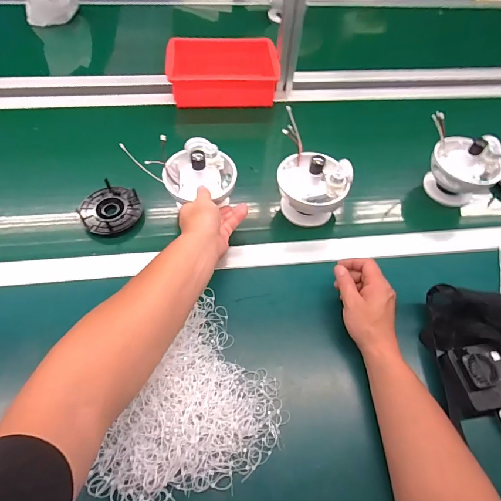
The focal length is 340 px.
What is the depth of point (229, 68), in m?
0.742
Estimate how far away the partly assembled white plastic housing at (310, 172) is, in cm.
58.3
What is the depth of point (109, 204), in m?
0.574
